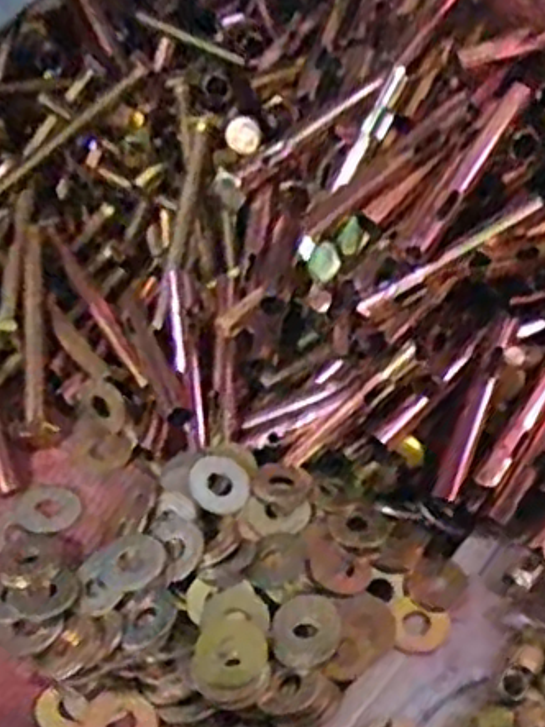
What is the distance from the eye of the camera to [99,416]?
409mm

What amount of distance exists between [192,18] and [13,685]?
0.343m

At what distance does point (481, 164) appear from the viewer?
374mm

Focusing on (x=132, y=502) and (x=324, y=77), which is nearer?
(x=132, y=502)

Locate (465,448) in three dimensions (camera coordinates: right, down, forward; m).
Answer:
(0.076, 0.033, 0.357)

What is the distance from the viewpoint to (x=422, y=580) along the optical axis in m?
0.345

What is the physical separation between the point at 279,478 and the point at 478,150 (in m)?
0.152

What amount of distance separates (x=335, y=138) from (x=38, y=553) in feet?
0.693

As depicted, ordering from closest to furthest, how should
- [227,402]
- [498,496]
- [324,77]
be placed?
[498,496] < [227,402] < [324,77]

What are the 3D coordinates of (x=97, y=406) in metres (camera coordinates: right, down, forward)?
(-0.074, 0.020, 0.410)

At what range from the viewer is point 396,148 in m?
0.395

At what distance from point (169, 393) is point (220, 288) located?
0.056 meters

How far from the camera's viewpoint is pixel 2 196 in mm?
454

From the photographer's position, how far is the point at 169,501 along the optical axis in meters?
0.364

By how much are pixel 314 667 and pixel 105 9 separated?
0.353 m

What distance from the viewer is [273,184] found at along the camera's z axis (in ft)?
1.434

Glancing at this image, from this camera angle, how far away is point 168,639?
32.6cm

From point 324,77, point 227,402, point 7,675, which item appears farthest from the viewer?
point 324,77

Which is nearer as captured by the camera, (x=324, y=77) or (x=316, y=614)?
(x=316, y=614)

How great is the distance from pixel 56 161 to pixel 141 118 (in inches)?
2.60

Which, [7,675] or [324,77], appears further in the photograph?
[324,77]

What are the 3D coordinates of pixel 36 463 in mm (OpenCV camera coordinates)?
(-97, 43, 395)

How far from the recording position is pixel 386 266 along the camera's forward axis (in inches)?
14.83
